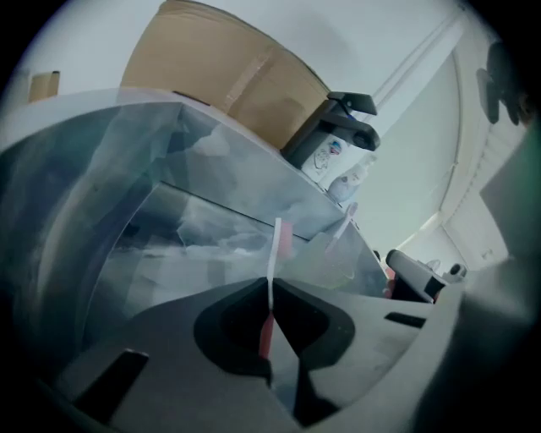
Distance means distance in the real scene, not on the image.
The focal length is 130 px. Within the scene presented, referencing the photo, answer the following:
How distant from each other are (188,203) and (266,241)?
160mm

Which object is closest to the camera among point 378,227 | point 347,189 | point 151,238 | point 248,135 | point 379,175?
point 151,238

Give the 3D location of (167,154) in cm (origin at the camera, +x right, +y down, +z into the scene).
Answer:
(-14.9, -9.2, 14.6)

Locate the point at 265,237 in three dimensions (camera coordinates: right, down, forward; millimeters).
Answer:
(-10, 41, 261)

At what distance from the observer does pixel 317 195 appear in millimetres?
255

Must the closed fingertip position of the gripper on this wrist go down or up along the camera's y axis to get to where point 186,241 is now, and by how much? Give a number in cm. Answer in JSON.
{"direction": "up", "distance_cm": 2.1}

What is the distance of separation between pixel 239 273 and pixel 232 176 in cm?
14.9

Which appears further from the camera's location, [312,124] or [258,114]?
[258,114]

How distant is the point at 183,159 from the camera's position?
0.519ft

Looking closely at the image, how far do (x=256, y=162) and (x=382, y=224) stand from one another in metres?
1.878

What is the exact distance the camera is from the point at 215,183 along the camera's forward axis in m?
0.198

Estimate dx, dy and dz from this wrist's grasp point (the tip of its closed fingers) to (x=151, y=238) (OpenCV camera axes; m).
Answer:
(-0.149, -0.028, 0.010)

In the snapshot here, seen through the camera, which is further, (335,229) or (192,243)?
(335,229)

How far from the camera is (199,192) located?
0.664ft

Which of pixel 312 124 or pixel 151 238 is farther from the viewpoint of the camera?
pixel 312 124

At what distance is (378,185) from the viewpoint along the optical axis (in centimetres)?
81.9

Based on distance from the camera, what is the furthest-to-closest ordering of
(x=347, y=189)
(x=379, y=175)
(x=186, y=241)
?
(x=379, y=175) > (x=347, y=189) > (x=186, y=241)

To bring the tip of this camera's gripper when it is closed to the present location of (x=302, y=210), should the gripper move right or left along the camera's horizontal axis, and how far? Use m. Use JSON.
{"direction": "right", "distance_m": 0.063}

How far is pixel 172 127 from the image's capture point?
121mm

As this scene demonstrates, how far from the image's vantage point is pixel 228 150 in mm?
166

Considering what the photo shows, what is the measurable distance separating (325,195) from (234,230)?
0.668 ft

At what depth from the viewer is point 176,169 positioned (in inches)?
6.52

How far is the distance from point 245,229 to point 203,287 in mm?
130

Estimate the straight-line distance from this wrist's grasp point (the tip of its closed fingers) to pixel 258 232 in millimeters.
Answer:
154

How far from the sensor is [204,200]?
0.711ft

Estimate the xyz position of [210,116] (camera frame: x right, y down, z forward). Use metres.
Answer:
(-0.075, -0.129, 0.129)

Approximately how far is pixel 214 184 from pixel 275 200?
4.55 inches
